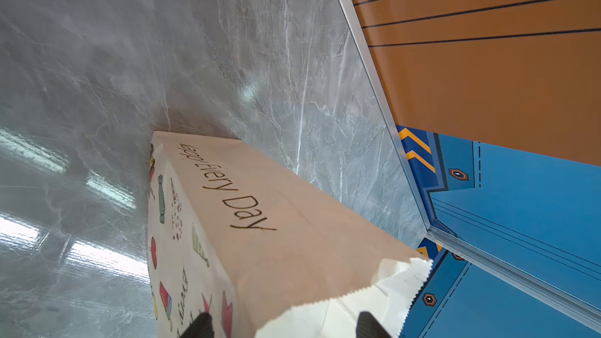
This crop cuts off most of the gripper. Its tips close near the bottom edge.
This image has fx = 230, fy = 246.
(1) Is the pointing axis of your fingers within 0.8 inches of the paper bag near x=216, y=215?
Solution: No
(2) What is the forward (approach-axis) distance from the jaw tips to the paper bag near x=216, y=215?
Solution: 0.050 meters
